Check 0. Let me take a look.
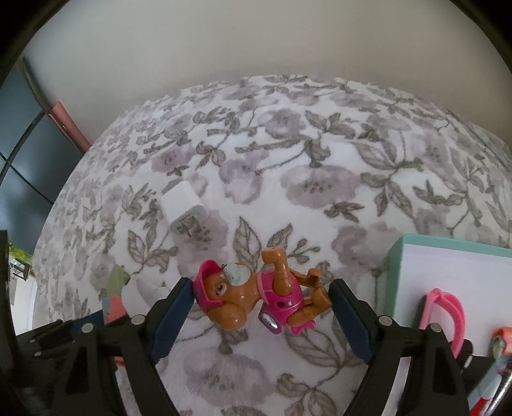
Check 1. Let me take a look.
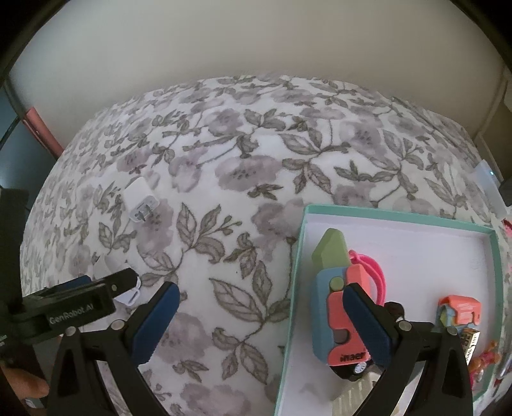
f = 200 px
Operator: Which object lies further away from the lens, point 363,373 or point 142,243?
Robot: Of point 363,373 and point 142,243, the camera is farther from point 142,243.
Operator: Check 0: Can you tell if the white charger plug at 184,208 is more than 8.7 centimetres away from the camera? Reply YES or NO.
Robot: YES
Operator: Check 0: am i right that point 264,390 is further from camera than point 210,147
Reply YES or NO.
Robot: NO
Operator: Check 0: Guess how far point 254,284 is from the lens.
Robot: The distance between the lens and point 254,284 is 10.2 centimetres.
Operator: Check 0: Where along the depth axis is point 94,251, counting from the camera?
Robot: Looking through the camera, point 94,251 is about 21.9 centimetres away.
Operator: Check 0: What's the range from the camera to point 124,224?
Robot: The camera sees point 124,224 at a depth of 22.5 centimetres.
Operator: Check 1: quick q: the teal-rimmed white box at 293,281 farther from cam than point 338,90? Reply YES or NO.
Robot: NO
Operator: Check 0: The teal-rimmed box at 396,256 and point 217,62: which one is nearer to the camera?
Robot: Between the teal-rimmed box at 396,256 and point 217,62, the lens is nearest to the teal-rimmed box at 396,256.
